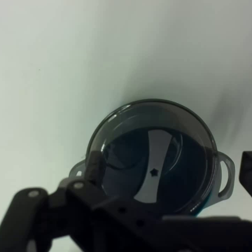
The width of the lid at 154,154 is 109 mm.
